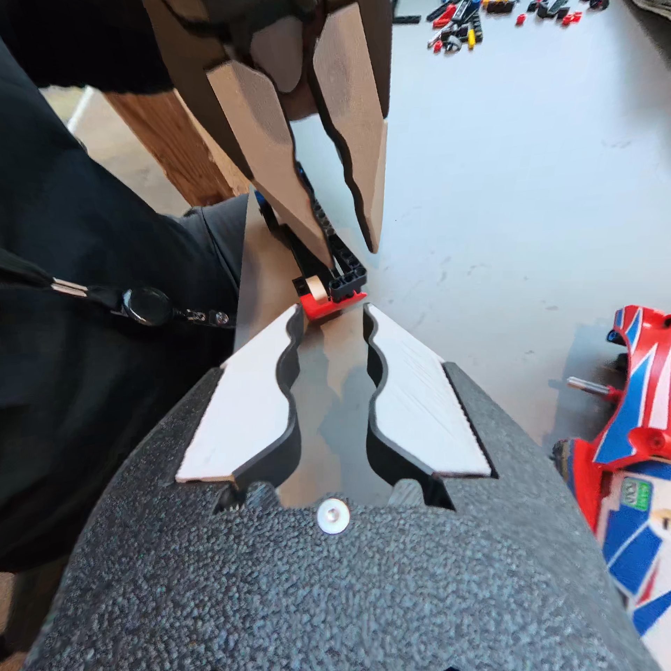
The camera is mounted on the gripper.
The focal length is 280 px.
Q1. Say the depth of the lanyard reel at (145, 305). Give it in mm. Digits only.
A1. 179

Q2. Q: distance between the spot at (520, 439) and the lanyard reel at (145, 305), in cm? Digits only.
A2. 20.4

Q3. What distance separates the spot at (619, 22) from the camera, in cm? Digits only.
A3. 24.1

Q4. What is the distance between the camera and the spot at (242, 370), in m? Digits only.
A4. 0.091

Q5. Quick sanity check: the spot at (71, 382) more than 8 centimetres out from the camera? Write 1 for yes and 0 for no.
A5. 1

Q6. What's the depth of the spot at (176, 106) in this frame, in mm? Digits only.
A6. 759

